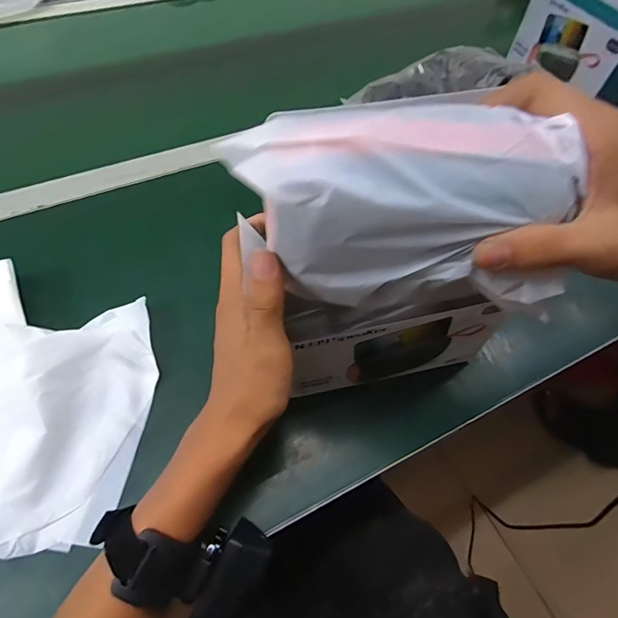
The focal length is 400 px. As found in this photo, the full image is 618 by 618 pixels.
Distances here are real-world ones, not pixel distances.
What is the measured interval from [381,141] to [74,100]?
29.61 inches

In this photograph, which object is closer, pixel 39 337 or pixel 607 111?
pixel 607 111

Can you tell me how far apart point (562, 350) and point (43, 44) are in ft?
2.929

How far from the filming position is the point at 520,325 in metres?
0.485

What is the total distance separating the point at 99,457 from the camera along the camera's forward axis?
30.8 cm

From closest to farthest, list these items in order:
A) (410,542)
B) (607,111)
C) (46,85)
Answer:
(607,111)
(410,542)
(46,85)

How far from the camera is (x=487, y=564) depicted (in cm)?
104.3

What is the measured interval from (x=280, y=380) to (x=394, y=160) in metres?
0.134

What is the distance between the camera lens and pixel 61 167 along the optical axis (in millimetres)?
730

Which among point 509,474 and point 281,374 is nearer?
point 281,374

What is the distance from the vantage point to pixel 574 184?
0.653ft

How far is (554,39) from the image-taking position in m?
0.586

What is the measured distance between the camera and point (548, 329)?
0.470m

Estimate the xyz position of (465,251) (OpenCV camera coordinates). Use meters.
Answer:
(0.078, -0.029, 0.200)

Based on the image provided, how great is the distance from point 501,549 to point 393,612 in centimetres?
83.4

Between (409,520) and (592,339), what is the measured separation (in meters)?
0.286

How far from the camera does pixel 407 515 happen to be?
450 mm

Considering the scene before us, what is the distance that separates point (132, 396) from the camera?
332 mm

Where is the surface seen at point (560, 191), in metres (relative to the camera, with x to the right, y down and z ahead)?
(0.124, -0.058, 0.198)

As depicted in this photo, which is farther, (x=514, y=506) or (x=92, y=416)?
(x=514, y=506)

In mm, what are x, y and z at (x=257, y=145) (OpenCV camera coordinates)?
(-22, -70, 172)

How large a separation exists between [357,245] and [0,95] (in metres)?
0.764

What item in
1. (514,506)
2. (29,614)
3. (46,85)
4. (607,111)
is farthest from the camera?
(514,506)
